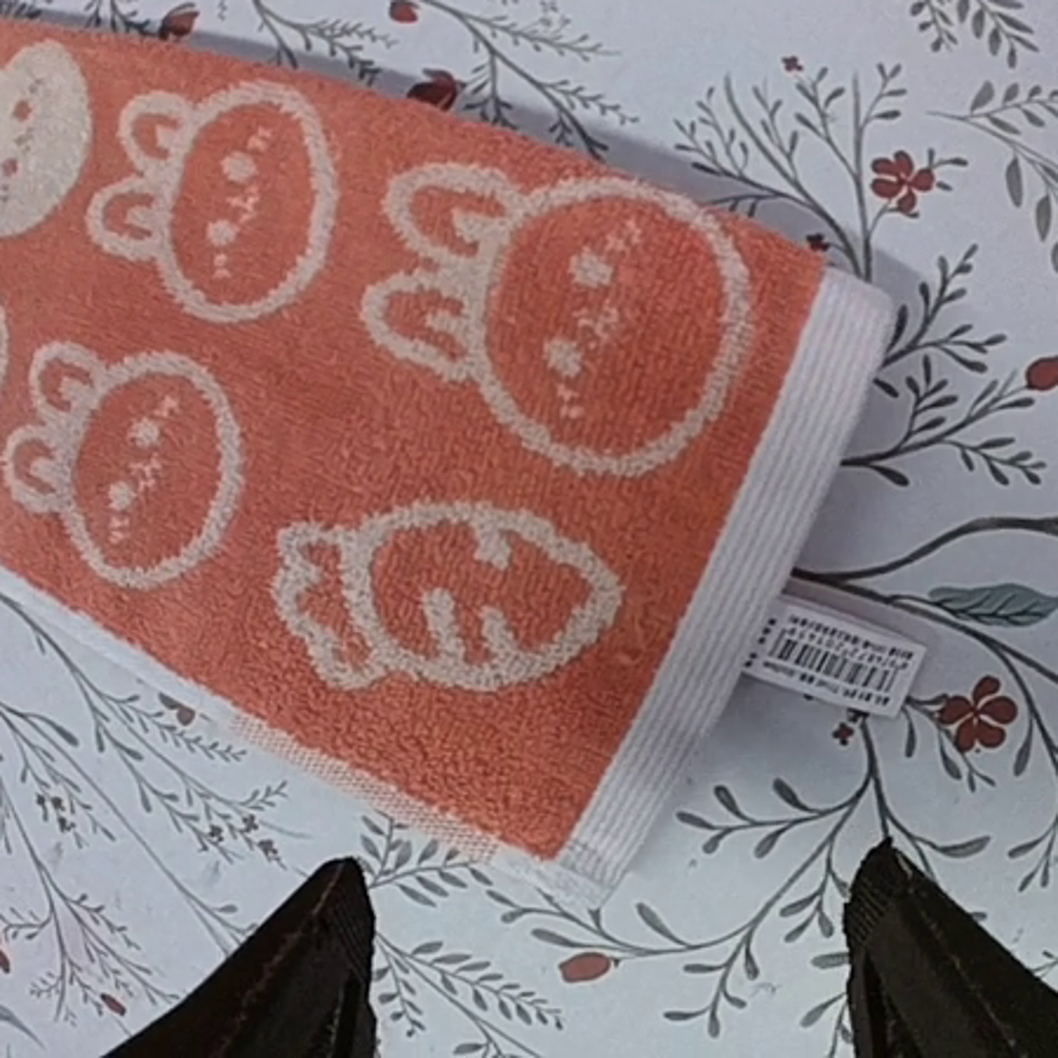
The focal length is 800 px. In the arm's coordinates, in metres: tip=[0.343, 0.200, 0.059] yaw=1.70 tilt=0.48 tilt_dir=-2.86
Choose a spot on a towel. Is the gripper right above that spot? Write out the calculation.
Towel: at (405, 433)
Where the gripper would land: (628, 791)
Gap right in the image ≈ -0.039 m
Gap up in the image ≈ 0.065 m
Image right, in the arm's axes = (cos(yaw), sin(yaw)) = (cos(1.70), sin(1.70)) = (-0.129, 0.992)
Image up, in the arm's axes = (-sin(yaw), cos(yaw)) = (-0.992, -0.129)
Move = gap right × image right + gap up × image up = -0.039 × (-0.129, 0.992) + 0.065 × (-0.992, -0.129) = (-0.059, -0.047) m
New position = tip + move = (0.343, 0.200) + (-0.059, -0.047) = (0.284, 0.153) m
Length of the move = √((-0.059)² + (-0.047)²) = 0.075 m
Lined up (within 0.02 m)? 0.075 ≥ 0.02, so no
